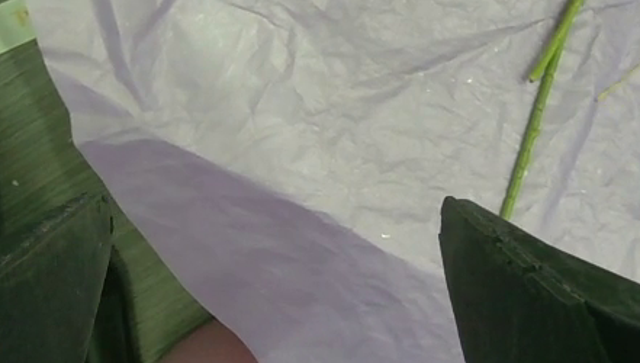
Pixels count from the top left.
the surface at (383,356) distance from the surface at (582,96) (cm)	19.5
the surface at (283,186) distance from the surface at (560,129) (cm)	16.7
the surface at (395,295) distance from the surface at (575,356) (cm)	26.9
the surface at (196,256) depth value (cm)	27.3
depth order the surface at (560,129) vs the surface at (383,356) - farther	surface at (560,129)
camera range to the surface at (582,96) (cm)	37.5
